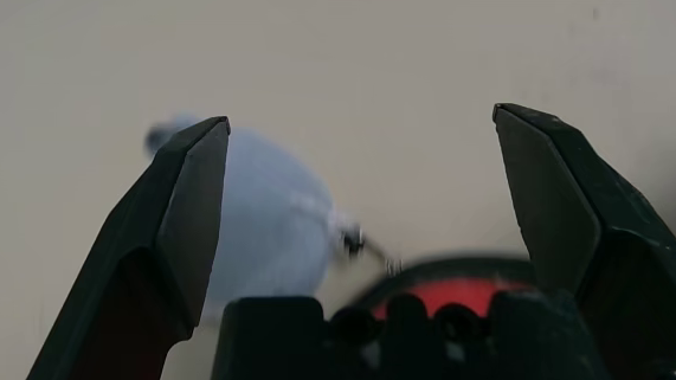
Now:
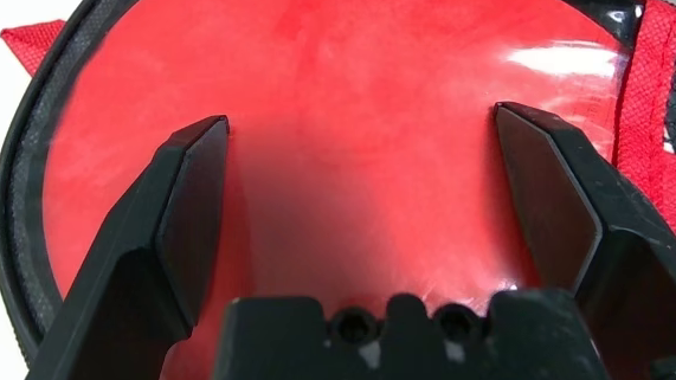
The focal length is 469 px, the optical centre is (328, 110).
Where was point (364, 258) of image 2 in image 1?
out of view
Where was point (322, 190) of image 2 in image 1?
out of view
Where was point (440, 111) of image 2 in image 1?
out of view
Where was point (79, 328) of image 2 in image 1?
on the gripper
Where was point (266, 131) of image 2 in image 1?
out of view
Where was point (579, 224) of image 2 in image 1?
on the gripper
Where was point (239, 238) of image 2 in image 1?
out of view
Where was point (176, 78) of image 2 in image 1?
out of view
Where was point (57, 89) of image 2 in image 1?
out of view
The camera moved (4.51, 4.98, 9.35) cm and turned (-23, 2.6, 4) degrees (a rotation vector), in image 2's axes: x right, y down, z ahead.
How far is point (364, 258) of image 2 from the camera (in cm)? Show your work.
Match in image 1: out of view, so can't triangulate
Estimated depth ≈ 9.7 cm
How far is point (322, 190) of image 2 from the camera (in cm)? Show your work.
Match in image 1: out of view, so can't triangulate
Estimated depth ≈ 10.6 cm
